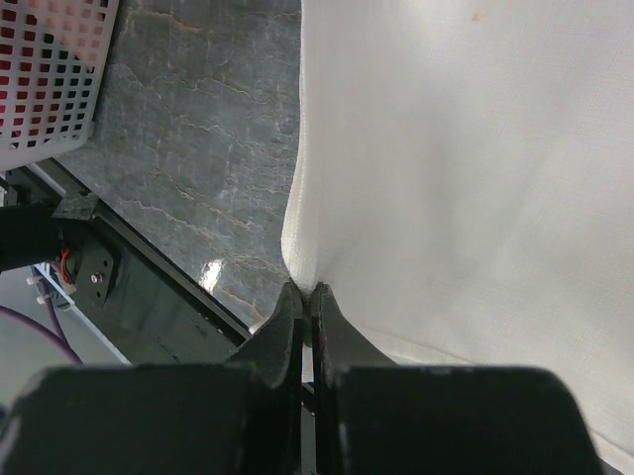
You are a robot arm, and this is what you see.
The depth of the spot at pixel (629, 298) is 0.18m.
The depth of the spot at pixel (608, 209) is 0.18m.
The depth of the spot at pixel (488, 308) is 0.21m.
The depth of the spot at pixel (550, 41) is 0.17m.
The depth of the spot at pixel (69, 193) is 0.40m.
